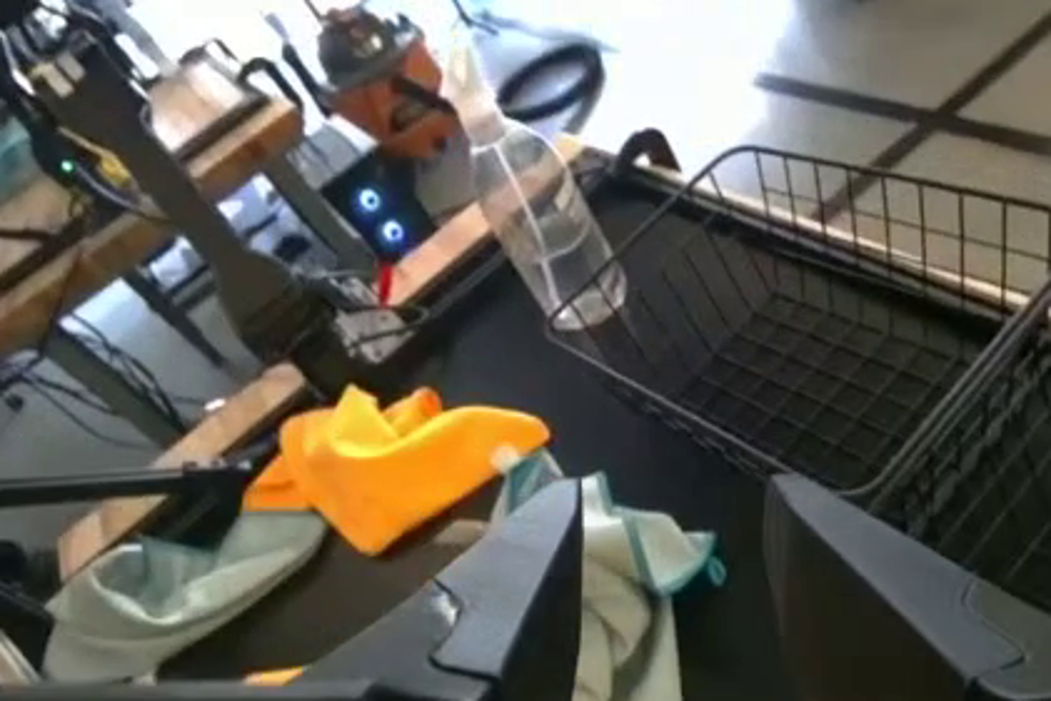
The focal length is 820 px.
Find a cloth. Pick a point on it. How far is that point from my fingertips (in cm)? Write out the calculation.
Where the fingertips would meet: at (696, 521), depth ≈ 10.9 cm
Cloth: at (158, 589), depth ≈ 70.1 cm
Ahead = object depth - fingertip depth = 70.1 - 10.9 = 59.2 cm
Right of the fingertips ≈ -40.8 cm
Down from the fingertips ≈ 16.2 cm
Total distance = sqrt(ahead^2 + right^2 + down^2) = sqrt(59.2^2 + (-40.8)^2 + 16.2^2) = 73.7 cm
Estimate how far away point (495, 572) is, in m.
0.076
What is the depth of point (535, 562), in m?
0.078
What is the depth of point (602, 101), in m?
3.125
